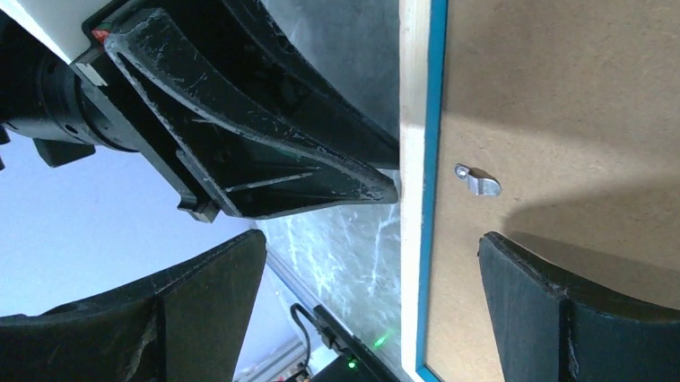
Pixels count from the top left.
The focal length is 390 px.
Q: How far should the hand move laterally to line up with the small metal clip?
Options: 0.043 m to the right | 0.043 m to the left
A: 0.043 m to the right
Q: what is distance of the small metal clip to the camera
Options: 0.265 m | 0.150 m | 0.469 m | 0.085 m
A: 0.150 m
